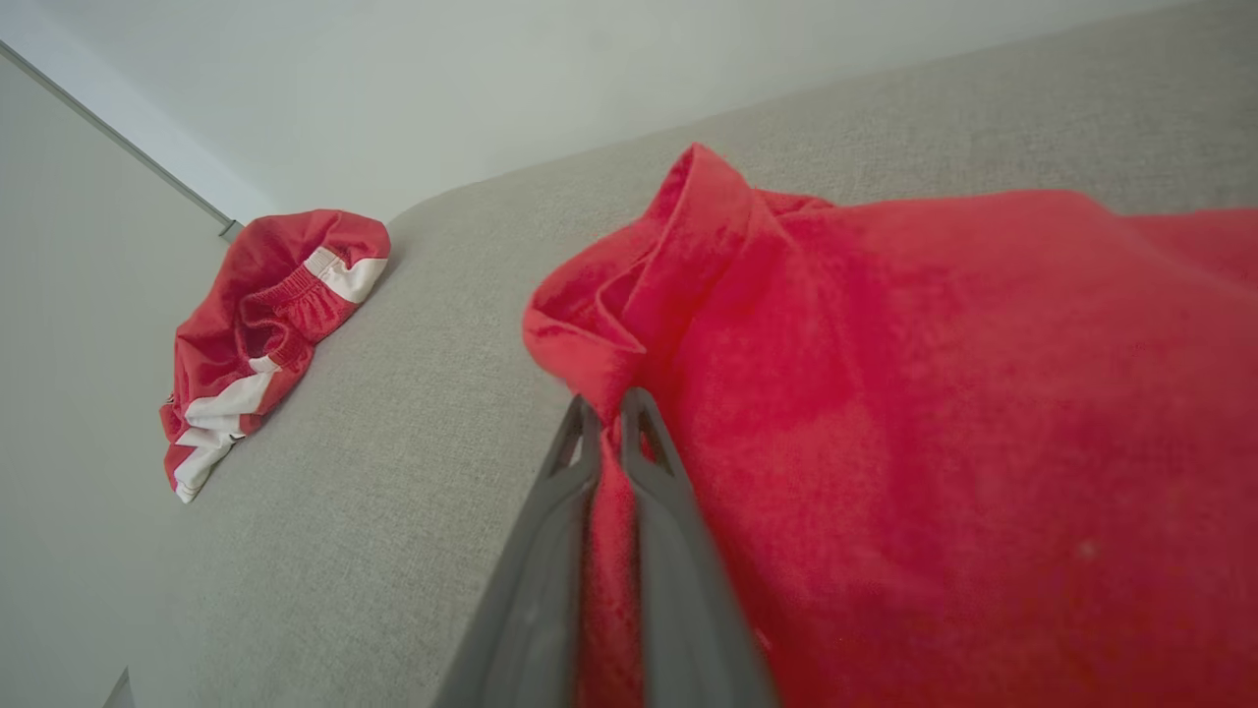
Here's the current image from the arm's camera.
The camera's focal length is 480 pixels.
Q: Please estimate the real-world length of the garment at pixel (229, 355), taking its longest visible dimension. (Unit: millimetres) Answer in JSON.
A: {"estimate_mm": 218}
